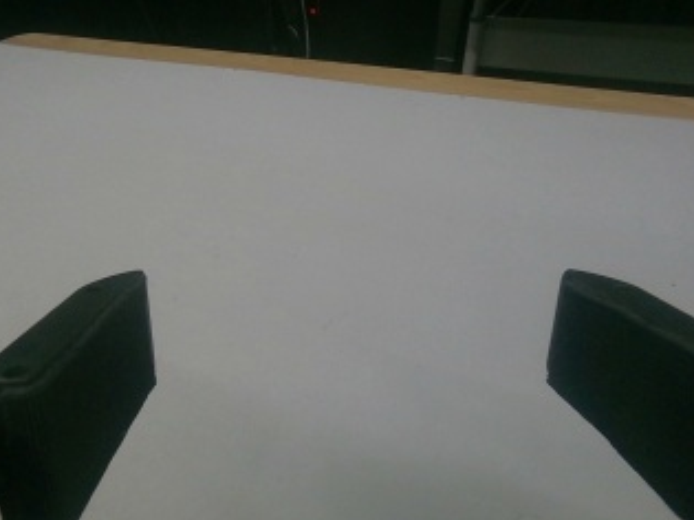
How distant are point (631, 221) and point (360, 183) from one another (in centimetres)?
14.5

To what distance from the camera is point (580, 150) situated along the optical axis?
326 mm

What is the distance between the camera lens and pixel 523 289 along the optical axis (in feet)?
0.73

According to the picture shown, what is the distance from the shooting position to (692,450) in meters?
0.07

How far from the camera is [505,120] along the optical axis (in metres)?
0.36

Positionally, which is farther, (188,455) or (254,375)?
(254,375)

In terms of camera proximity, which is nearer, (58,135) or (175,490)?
(175,490)

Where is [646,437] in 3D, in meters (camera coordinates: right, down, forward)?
(0.047, 0.028, 0.080)

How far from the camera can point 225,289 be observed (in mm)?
217

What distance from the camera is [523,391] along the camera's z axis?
0.18 meters

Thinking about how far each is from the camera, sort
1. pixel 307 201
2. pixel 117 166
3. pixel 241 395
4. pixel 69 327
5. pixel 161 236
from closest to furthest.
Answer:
1. pixel 69 327
2. pixel 241 395
3. pixel 161 236
4. pixel 307 201
5. pixel 117 166

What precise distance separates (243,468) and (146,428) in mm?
39

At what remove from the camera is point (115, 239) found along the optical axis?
0.24 meters

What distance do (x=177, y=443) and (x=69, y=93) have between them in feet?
1.19

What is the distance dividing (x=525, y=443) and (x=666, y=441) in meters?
0.10

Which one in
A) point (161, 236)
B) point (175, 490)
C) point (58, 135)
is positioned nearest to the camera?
point (175, 490)

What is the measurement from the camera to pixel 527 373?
7.40 inches

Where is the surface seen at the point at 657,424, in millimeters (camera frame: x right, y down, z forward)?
(47, 25, 77)

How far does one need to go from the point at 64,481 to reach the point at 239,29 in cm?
171.2

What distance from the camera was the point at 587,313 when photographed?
0.298 feet

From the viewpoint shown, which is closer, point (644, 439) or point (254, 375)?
point (644, 439)

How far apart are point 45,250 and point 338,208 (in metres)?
0.16

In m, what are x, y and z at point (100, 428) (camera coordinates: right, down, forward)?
(-0.038, 0.026, 0.070)
